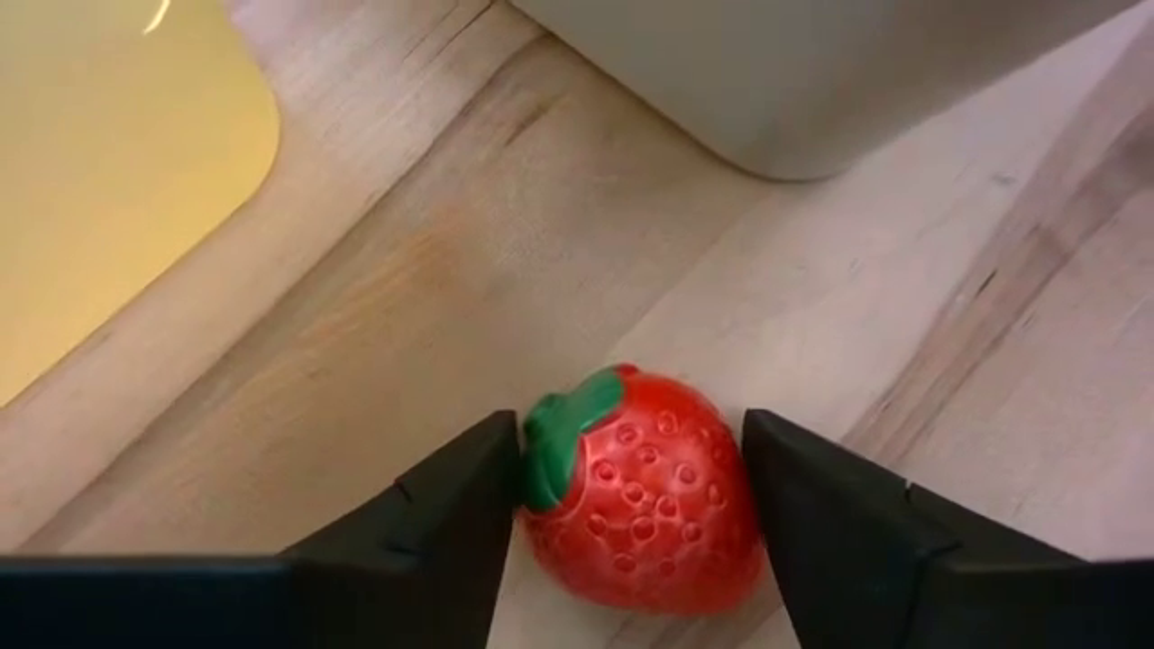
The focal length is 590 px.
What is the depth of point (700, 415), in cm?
9.7
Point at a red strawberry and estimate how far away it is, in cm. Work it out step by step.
Location: (644, 514)
Opposite edges: (609, 368), (661, 611)
Span in the image = √((661 − 609)² + (611 − 368)²) = 249 px
Actual span ≈ 4.0 cm
Depth = focal length × actual span / span in the image = 590 × 4.0 / 249 = 9.5 cm
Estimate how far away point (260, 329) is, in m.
0.110
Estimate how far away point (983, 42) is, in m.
0.068
